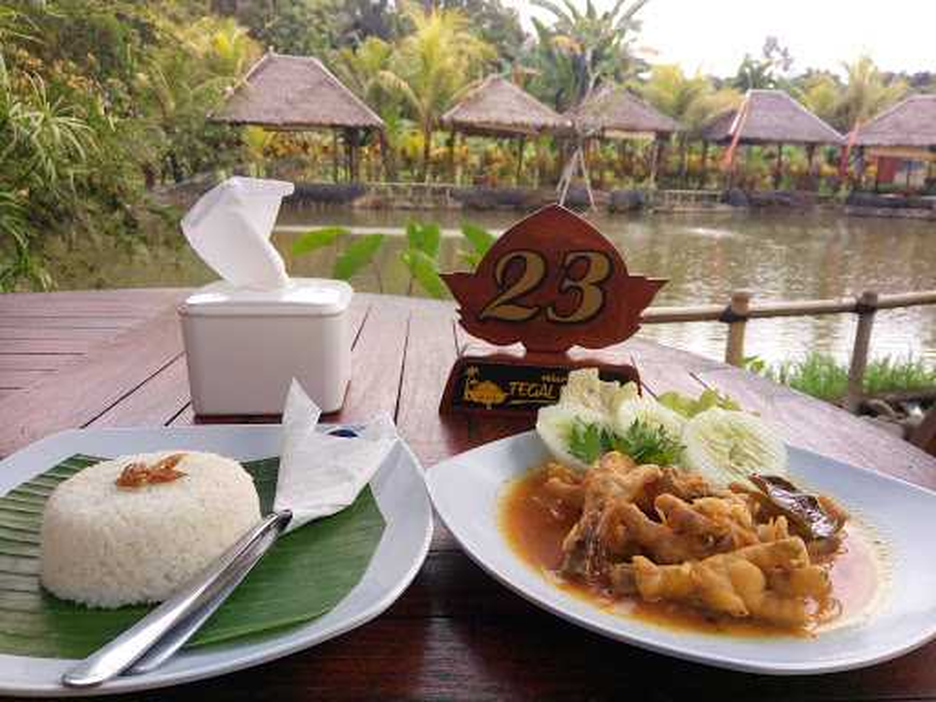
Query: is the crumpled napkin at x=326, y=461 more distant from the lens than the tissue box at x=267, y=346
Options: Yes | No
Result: No
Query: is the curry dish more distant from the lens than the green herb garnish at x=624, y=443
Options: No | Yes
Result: No
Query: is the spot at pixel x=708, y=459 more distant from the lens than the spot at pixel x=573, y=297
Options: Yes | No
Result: No
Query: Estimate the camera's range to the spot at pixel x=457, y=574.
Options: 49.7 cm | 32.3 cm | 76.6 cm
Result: 49.7 cm
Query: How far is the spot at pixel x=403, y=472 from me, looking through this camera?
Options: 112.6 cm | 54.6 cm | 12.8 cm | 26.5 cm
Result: 54.6 cm
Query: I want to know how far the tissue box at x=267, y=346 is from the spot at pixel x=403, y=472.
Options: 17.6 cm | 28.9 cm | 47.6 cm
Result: 17.6 cm
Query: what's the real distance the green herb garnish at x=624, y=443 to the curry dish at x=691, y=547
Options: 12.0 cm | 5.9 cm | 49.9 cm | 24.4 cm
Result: 12.0 cm
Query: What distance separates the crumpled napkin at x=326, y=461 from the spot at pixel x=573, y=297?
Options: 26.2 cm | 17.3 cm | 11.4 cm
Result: 26.2 cm
